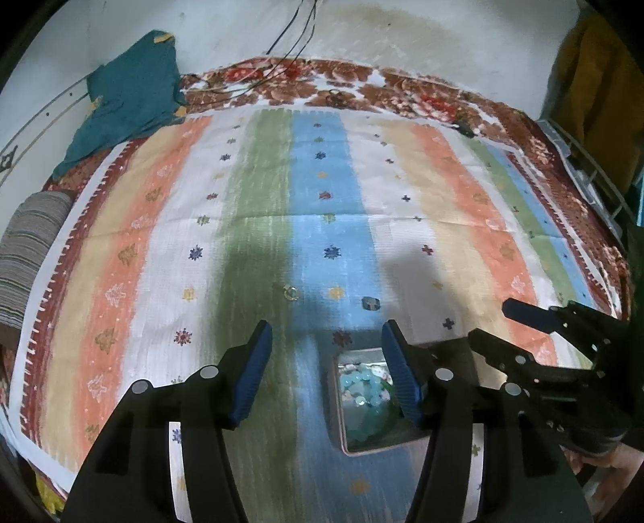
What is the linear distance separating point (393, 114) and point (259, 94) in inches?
15.87

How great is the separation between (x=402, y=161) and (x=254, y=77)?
606 millimetres

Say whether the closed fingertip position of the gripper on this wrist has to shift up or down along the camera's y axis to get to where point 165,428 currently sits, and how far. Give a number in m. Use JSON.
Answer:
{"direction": "down", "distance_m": 0.021}

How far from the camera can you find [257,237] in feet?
1.087

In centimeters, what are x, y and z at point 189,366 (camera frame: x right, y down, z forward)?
(-15.0, 11.1, 22.6)

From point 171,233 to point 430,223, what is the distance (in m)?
0.410

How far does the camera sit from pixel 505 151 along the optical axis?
0.646 meters

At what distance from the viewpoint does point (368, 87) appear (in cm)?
66.3

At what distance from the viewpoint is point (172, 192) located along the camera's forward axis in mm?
363

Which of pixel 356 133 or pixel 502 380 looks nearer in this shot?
pixel 502 380

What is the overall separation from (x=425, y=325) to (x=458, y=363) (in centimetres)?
7.4

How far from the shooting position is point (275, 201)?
373mm

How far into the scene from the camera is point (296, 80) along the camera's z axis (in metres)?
0.656

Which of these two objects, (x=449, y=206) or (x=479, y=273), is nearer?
(x=479, y=273)

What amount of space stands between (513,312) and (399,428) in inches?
6.57

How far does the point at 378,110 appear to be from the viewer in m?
0.616

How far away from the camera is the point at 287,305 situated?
0.285 metres

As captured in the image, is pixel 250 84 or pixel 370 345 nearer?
pixel 370 345

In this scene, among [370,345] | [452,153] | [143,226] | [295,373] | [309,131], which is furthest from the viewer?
[452,153]

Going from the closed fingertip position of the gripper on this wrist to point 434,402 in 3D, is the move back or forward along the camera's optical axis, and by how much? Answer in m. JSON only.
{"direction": "back", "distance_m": 0.064}

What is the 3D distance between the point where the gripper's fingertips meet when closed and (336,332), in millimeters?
151

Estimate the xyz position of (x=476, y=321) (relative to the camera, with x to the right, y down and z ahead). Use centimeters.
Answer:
(20.9, 7.8, 29.5)

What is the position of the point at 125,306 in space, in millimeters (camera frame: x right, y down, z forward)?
(-271, 55, 249)

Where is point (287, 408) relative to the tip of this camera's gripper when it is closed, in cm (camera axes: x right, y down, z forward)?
(-4.0, 11.0, 8.8)

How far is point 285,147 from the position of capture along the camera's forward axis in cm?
45.5

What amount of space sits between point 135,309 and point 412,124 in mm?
761

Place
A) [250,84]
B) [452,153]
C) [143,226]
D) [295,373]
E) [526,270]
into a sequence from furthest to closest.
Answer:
[250,84] → [452,153] → [526,270] → [143,226] → [295,373]
